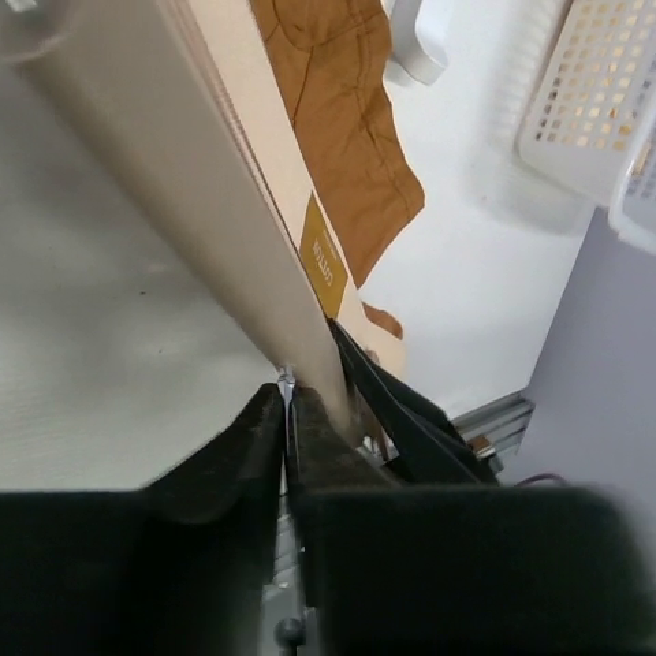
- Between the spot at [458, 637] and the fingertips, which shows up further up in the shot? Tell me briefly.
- In the shot, the fingertips appear further up.
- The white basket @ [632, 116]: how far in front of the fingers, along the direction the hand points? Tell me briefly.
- Approx. 26.3 cm.
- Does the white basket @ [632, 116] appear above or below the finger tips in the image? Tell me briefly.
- The white basket @ [632, 116] appears above the finger tips in the image.
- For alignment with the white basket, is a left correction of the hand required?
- Nope.
